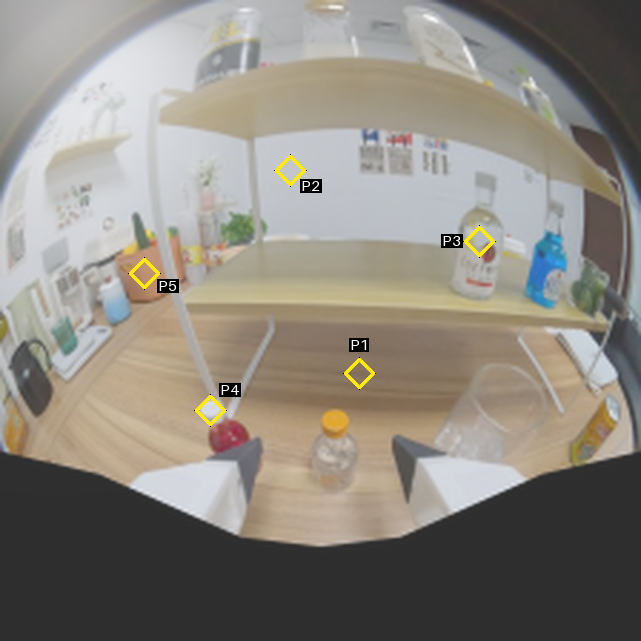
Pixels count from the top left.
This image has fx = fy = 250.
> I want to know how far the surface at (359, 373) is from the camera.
The camera is 333 millimetres from the surface at (359, 373).
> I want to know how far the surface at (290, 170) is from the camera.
1675 millimetres, roughly.
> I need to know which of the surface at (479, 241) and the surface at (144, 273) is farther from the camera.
I think the surface at (144, 273).
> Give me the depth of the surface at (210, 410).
163 millimetres, roughly.
